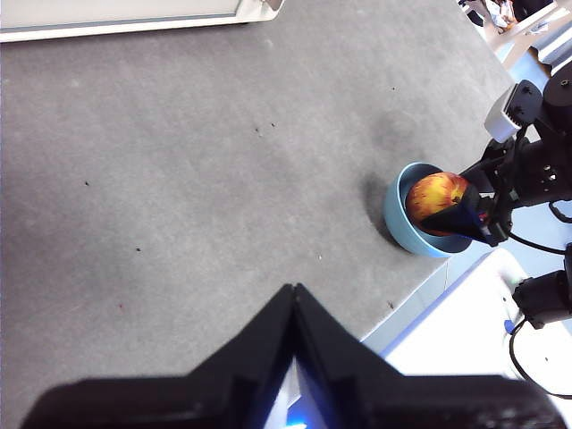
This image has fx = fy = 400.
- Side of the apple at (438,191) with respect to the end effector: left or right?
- right
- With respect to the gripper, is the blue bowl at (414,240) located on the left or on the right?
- right
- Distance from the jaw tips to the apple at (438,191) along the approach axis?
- 34.0 centimeters
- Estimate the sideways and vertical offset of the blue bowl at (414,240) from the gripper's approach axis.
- right by 13.7 centimeters, down by 11.7 centimeters
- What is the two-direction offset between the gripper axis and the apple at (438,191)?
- right by 16.5 centimeters, down by 6.7 centimeters
